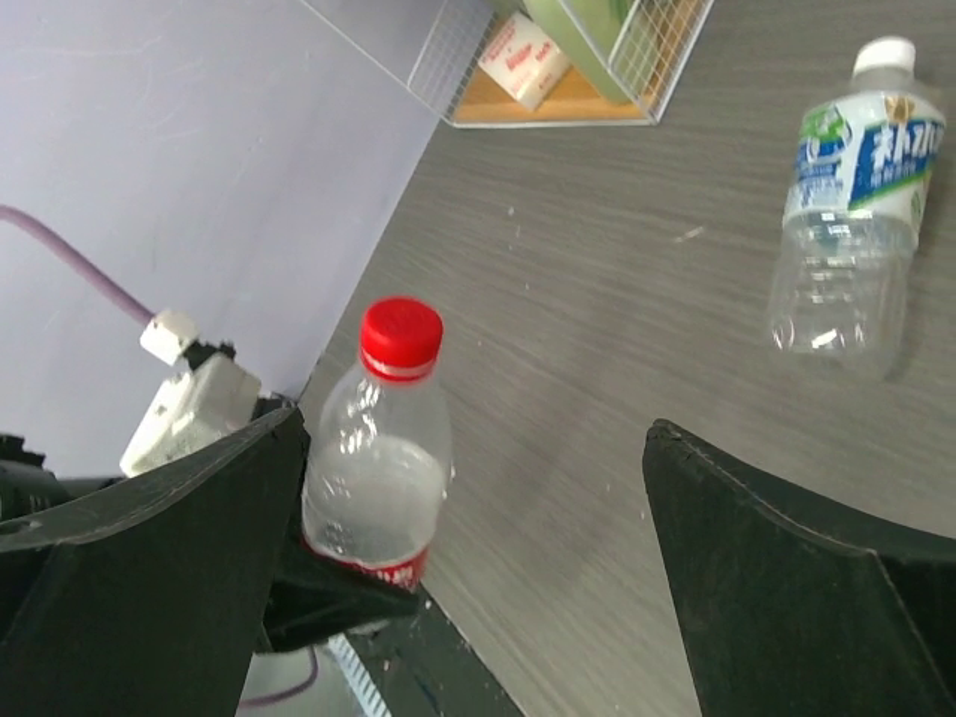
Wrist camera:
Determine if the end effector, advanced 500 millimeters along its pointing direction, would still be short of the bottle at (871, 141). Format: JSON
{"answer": false}
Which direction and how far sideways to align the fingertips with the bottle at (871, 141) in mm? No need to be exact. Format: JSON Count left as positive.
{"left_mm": -212}
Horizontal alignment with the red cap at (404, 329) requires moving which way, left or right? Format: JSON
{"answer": "left"}
